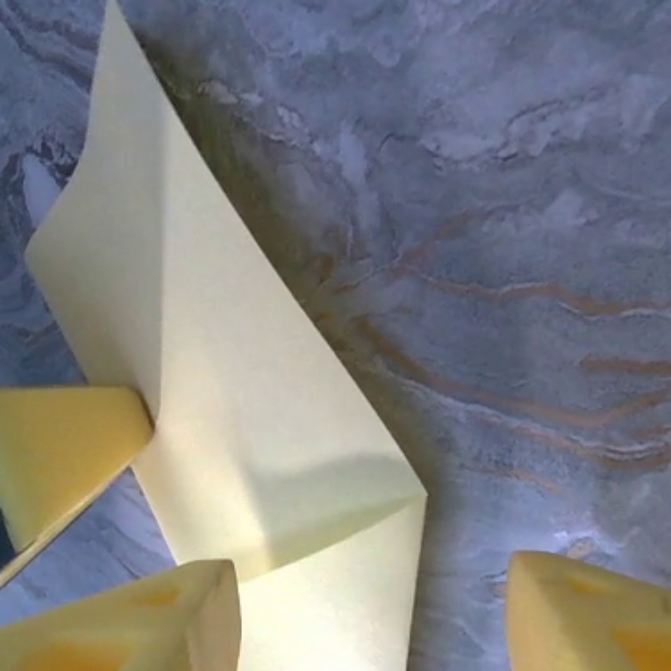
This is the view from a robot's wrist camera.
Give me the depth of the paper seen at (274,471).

Roughly 0.138 metres.

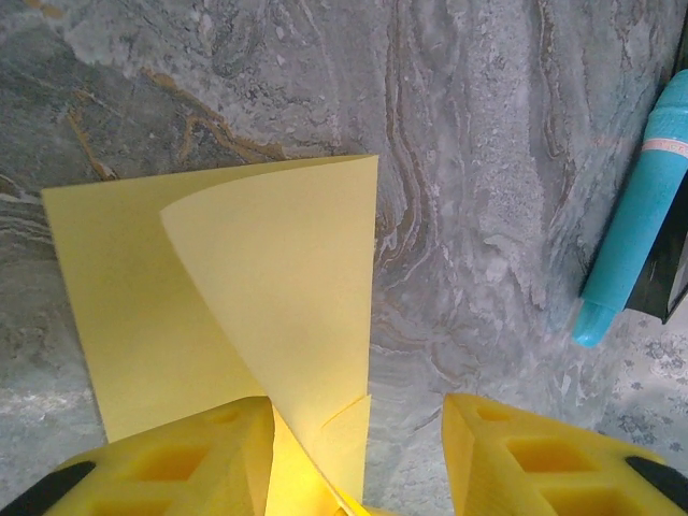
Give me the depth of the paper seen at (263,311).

Roughly 0.135 metres.

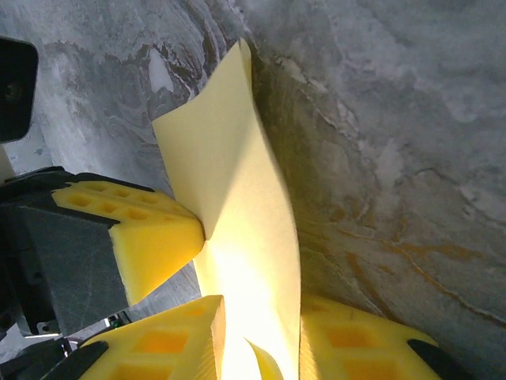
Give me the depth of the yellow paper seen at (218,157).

Roughly 0.107 metres.

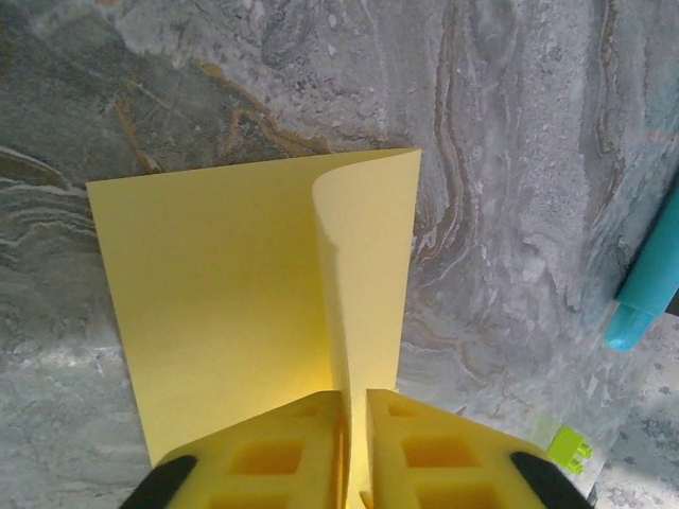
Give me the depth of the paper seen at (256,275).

Roughly 0.115 metres.

